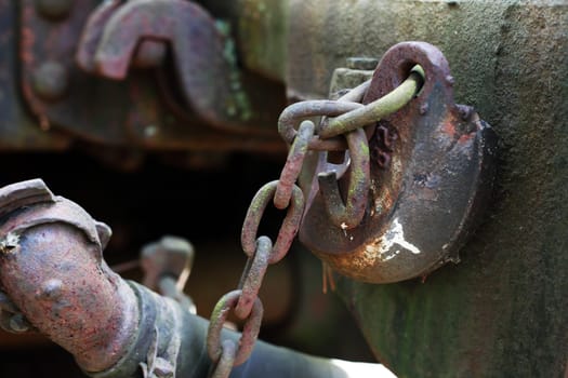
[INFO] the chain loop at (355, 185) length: 0.06 meters
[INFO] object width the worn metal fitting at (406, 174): 0.10 meters
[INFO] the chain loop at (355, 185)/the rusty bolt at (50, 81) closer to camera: the chain loop
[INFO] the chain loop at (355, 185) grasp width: 0.03 meters
